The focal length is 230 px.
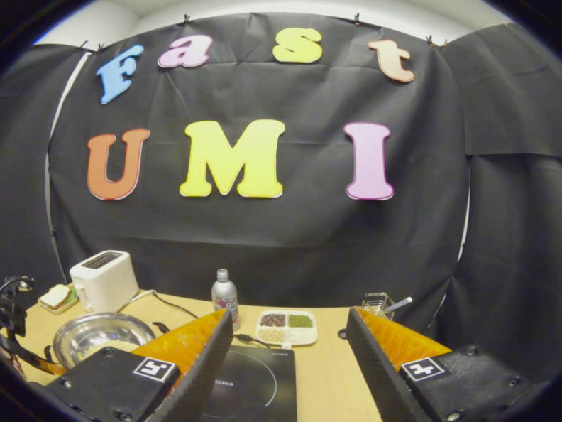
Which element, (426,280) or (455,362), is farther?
(426,280)

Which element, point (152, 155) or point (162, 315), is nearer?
point (162, 315)

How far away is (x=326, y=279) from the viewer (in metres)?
0.775

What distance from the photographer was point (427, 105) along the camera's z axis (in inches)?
27.79

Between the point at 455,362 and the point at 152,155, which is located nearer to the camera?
the point at 455,362

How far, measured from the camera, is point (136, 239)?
76.5cm

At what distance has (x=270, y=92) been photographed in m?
0.762

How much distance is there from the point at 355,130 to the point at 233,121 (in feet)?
1.432

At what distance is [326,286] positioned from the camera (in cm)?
77.7

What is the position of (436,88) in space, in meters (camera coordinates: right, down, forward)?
(0.669, -0.631, 0.694)

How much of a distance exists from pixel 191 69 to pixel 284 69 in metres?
0.391

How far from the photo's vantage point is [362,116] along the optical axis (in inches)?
29.16

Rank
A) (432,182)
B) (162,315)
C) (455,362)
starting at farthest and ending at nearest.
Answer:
1. (432,182)
2. (162,315)
3. (455,362)

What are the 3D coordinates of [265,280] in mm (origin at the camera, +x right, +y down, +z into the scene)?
(-56, 282, 785)

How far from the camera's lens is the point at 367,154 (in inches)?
28.88

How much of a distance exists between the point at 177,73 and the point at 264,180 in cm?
66.7

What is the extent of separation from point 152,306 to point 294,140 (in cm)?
79.2

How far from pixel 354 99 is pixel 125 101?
0.953 m

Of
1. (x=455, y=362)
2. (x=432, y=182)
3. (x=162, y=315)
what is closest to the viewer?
(x=455, y=362)

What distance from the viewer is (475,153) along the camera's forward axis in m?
0.625

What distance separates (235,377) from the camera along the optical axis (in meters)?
0.308

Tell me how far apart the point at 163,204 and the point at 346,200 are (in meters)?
0.651

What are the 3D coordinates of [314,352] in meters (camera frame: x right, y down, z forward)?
(0.076, 0.368, 0.431)
